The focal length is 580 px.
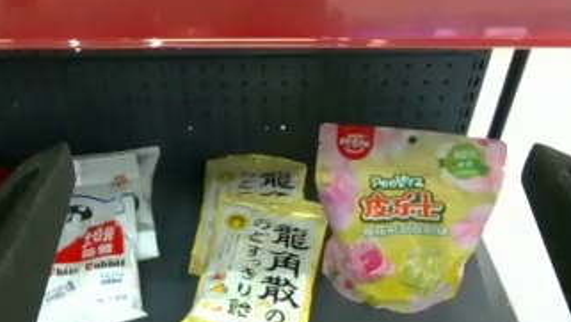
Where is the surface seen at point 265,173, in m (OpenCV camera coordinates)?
(-0.026, 0.018, 0.774)

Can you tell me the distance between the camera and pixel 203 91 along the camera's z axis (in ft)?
2.415

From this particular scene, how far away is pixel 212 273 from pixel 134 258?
0.303 ft

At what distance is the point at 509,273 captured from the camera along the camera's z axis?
1316mm

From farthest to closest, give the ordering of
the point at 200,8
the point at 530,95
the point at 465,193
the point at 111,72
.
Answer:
the point at 530,95
the point at 111,72
the point at 465,193
the point at 200,8

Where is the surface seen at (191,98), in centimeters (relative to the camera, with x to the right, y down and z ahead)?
(-11.9, -7.8, 74.1)

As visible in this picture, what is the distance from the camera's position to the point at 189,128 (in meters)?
0.774

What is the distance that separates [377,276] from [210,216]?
0.719 feet

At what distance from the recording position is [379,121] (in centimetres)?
78.0

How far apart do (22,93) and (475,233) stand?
56.2 centimetres

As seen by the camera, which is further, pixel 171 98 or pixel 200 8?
pixel 171 98

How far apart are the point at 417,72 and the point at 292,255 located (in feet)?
0.895

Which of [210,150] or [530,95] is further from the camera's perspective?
[530,95]

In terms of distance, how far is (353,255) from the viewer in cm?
61.0

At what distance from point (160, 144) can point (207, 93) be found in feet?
0.354

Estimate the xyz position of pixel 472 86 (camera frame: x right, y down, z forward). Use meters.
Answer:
(0.235, -0.093, 0.752)

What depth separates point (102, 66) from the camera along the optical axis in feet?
2.312

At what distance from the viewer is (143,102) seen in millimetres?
742

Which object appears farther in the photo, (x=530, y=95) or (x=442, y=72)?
(x=530, y=95)

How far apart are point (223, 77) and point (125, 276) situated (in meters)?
0.268

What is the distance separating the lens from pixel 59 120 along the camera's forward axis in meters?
0.754

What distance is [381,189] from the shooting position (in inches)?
22.69

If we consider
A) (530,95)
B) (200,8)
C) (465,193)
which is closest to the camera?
(200,8)
